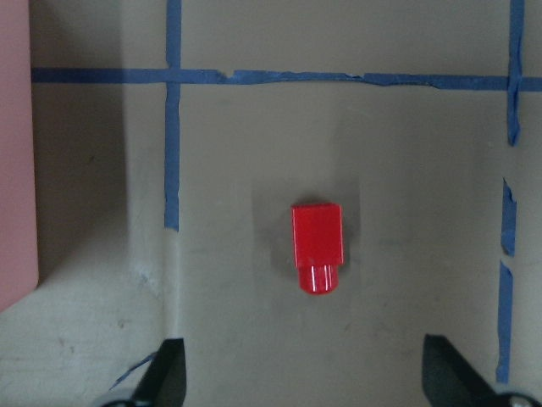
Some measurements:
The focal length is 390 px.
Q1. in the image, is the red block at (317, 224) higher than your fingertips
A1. yes

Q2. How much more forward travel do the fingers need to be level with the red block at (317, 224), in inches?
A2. 3.5 in

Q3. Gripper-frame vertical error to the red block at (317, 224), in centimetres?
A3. up 3.5 cm

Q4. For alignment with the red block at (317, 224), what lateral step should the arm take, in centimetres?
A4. right 1.5 cm

